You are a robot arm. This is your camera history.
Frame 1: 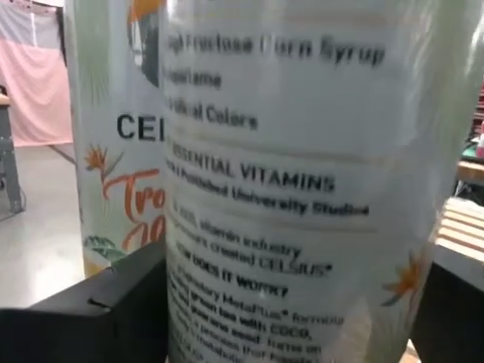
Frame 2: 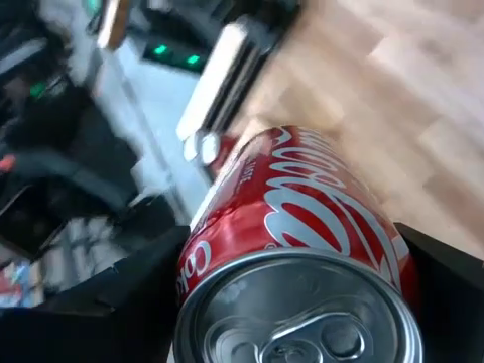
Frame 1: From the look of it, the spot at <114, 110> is 9 centimetres from the camera.
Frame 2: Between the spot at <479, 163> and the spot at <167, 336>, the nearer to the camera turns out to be the spot at <167, 336>.
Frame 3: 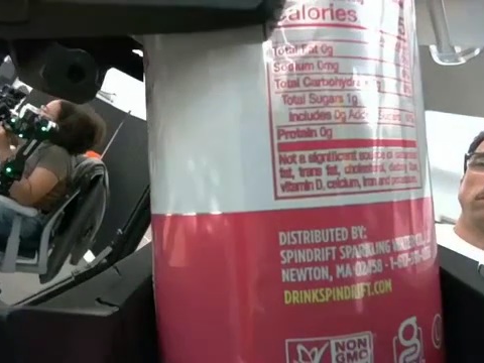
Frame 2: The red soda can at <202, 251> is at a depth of 8 centimetres.
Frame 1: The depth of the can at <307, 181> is 5 centimetres.
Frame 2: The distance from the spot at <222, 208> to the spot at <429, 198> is 38 centimetres.
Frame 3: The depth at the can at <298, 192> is 6 centimetres.
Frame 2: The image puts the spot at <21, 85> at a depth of 19 centimetres.
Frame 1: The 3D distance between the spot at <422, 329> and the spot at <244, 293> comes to 5 centimetres.
